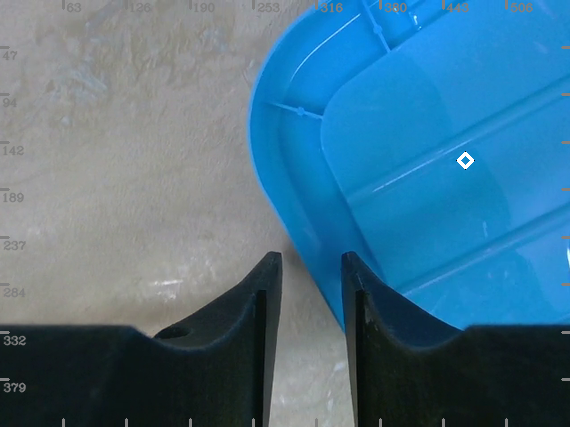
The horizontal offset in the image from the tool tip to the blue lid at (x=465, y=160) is 56 millimetres to the right.
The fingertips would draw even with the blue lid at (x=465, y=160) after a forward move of 23 millimetres.
